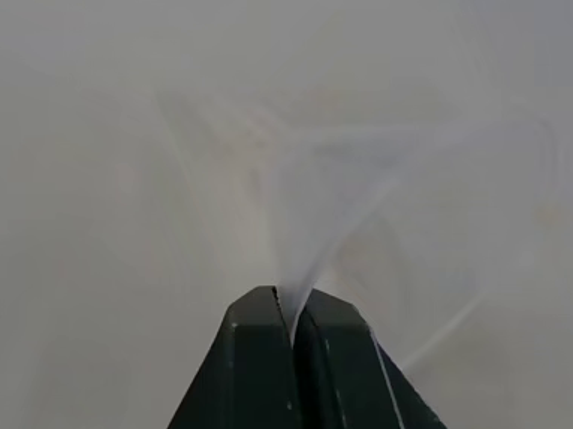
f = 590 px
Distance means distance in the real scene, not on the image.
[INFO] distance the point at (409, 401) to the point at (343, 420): 9 millimeters
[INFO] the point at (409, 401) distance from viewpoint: 66 millimeters
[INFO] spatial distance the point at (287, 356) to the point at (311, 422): 8 millimeters
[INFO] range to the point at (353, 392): 64 millimeters
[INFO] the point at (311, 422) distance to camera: 65 millimeters
